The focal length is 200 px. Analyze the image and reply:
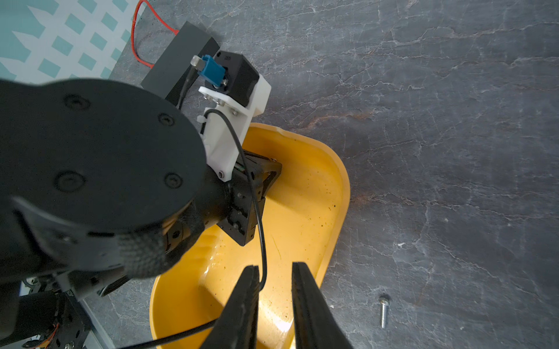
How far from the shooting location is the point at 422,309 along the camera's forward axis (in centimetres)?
18.2

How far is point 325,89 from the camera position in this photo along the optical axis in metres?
0.278

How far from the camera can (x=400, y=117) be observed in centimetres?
23.2

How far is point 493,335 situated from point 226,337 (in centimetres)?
23.8

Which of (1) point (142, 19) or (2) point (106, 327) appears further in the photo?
(1) point (142, 19)

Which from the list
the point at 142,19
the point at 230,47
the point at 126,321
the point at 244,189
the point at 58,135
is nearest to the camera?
the point at 58,135

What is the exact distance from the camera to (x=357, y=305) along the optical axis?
0.659ft

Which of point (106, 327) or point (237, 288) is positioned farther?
point (106, 327)

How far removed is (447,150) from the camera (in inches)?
8.17

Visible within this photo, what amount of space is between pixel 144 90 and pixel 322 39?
0.295 metres

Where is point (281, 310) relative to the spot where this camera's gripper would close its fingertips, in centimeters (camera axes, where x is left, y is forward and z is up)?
(-0.7, 12.8, -10.1)

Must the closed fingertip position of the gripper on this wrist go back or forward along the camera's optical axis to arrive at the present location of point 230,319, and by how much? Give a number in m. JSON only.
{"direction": "back", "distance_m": 0.031}

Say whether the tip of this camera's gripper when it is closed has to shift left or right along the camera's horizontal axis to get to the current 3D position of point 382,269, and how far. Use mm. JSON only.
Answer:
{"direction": "right", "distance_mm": 110}

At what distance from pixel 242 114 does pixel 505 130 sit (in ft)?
0.851

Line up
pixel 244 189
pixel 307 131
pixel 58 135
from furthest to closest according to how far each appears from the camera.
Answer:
pixel 307 131 > pixel 244 189 > pixel 58 135

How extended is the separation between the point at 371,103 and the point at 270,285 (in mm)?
246

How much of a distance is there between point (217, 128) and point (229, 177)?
0.132 feet

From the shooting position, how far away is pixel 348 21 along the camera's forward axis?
0.966 ft

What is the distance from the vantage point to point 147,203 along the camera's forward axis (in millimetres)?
70

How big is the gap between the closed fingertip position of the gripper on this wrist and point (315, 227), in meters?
0.146

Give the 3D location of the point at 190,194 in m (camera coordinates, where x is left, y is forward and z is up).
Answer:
(0.034, 0.079, -0.010)

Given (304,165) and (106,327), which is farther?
(106,327)

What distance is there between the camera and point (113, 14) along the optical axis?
53.9 cm

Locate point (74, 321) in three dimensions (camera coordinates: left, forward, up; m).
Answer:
(0.335, 0.327, -0.239)

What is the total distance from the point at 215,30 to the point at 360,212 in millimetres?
426

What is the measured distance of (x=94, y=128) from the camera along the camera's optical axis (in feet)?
0.233

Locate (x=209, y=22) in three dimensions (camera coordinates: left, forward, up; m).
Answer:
(0.142, 0.421, 0.294)
